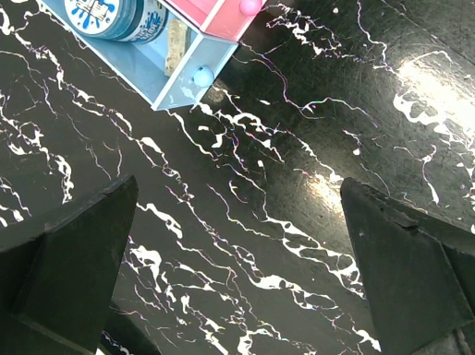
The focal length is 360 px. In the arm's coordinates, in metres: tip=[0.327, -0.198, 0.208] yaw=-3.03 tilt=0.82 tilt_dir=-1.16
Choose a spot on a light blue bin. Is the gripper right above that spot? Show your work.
Light blue bin: pixel (138, 64)
Where the gripper would land: (305, 140)
Error right in the picture ≈ -0.156 m
Error up in the picture ≈ 0.071 m
Picture right, in the arm's axes = (cos(yaw), sin(yaw)) = (cos(-3.03), sin(-3.03)) = (-0.994, -0.111)
Picture up, in the arm's axes = (-sin(yaw), cos(yaw)) = (0.111, -0.994)
Move = error right * picture right + error up * picture up = -0.156 * (-0.994, -0.111) + 0.071 * (0.111, -0.994) = (0.163, -0.053) m
Target = tip + move = (0.327, -0.198) + (0.163, -0.053) = (0.490, -0.251) m
Length of the move = sqrt(0.163^2 + (-0.053)^2) = 0.171 m
Lined up (within 0.02 m)? 0.171 >= 0.02, so no
